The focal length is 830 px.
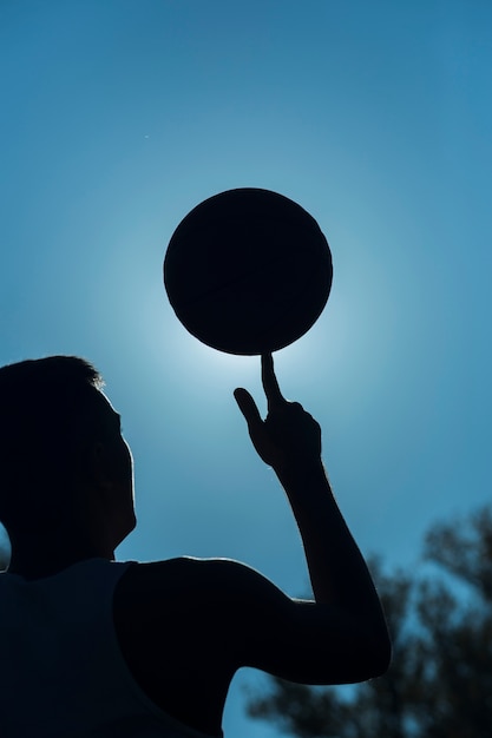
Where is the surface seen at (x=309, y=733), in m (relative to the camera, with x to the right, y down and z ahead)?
(1.42, 8.12, 18.44)

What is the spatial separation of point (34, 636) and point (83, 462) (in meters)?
0.48

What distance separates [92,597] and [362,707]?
1832 centimetres

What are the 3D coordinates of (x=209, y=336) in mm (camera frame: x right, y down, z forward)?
(-158, -140, 3582)

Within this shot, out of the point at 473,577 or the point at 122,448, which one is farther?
the point at 473,577

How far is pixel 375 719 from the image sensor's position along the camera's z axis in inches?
721

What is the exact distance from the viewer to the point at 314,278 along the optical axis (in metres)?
3.65

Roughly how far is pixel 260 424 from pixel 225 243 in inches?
56.4

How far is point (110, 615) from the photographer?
70.8 inches

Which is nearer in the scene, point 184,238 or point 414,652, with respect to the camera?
point 184,238

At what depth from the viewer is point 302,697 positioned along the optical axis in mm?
18922

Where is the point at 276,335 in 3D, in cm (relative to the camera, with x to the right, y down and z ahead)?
(13, -14, 341)

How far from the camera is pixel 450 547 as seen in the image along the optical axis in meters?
21.0

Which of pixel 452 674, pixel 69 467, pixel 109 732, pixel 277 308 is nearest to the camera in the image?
pixel 109 732

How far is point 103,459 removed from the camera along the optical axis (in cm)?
222

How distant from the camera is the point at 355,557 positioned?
2.04 m

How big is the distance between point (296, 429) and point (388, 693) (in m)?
17.9

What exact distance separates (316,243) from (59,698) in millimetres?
2491

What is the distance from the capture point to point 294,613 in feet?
6.07

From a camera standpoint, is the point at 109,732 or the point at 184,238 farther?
the point at 184,238

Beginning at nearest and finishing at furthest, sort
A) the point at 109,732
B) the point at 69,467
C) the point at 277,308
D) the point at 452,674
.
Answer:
the point at 109,732
the point at 69,467
the point at 277,308
the point at 452,674

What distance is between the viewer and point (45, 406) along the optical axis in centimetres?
222

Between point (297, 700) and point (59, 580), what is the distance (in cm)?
1848
